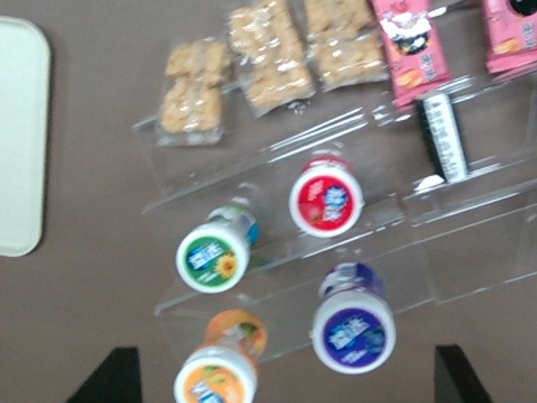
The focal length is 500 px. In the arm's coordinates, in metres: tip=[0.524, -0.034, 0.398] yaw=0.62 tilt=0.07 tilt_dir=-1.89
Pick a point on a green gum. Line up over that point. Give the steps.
Green gum: pixel (215, 253)
Where the gripper would land: (329, 195)
Offset right in the picture ≈ -0.093 m
Offset up in the picture ≈ -0.047 m
Picture right, in the arm's axes = (cos(yaw), sin(yaw)) = (cos(0.62), sin(0.62)) = (0.814, 0.581)
Picture up, in the arm's axes = (-sin(yaw), cos(yaw)) = (-0.581, 0.814)
Move = offset right * picture right + offset up * picture up = -0.093 * (0.814, 0.581) + (-0.047) * (-0.581, 0.814) = (-0.048, -0.092) m
New position = tip + move = (0.524, -0.034) + (-0.048, -0.092) = (0.476, -0.126) m
Distance to move = sqrt((-0.048)^2 + (-0.092)^2) = 0.104 m
Already lined up (within 0.02 m)? 0.104 >= 0.02, so no
